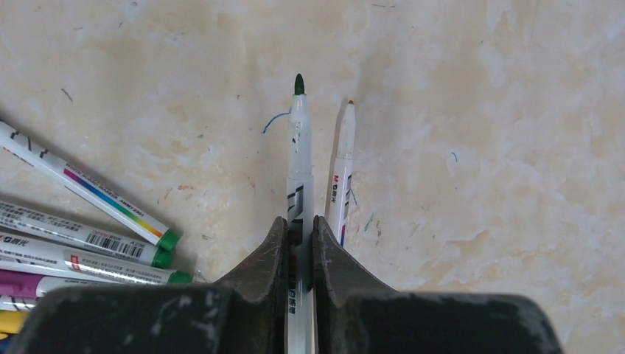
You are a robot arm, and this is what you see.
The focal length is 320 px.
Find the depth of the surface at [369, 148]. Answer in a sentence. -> The depth of the surface at [369, 148] is 18.2 centimeters.
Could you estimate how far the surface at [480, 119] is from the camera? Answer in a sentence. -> The distance between the lens and the surface at [480, 119] is 18.9 centimeters.
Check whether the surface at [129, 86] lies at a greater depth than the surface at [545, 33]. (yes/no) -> no
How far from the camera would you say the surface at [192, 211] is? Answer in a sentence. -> The surface at [192, 211] appears at a camera distance of 17.3 centimeters.
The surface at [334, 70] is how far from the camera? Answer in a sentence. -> Seen from the camera, the surface at [334, 70] lies at a depth of 17.3 centimeters.
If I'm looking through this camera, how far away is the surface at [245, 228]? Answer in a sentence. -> The z-distance from the camera to the surface at [245, 228] is 17.8 centimeters.
